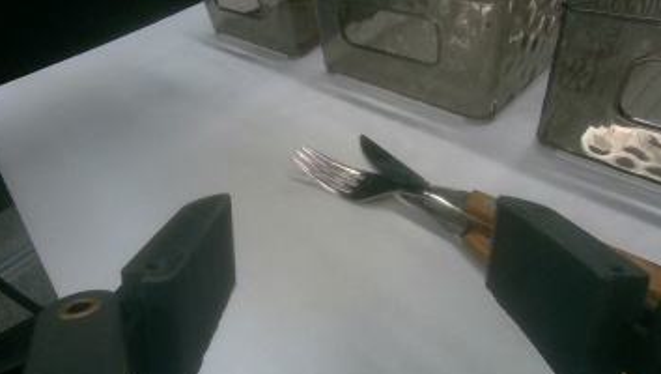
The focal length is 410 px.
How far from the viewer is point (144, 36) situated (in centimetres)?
48.3

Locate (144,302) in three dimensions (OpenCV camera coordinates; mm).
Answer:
(-30, 19, 64)

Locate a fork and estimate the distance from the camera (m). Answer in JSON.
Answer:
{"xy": [350, 182], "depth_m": 0.236}

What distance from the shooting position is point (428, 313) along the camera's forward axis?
0.171 meters

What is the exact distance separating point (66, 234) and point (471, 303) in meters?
0.233

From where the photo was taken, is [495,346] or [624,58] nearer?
[495,346]

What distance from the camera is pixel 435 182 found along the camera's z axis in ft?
0.745

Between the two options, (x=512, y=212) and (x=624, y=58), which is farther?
(x=624, y=58)

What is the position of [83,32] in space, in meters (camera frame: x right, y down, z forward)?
(-0.591, -0.368, 0.958)

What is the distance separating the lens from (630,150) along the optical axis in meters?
0.196

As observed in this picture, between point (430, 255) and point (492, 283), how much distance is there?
90mm

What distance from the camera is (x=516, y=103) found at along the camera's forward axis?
26.7cm

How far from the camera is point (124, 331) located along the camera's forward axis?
6.0 cm

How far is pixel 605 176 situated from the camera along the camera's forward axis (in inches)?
8.26

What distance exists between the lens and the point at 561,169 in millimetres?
219

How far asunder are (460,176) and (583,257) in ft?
0.521

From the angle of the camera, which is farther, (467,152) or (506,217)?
(467,152)

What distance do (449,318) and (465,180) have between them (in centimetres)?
8.5
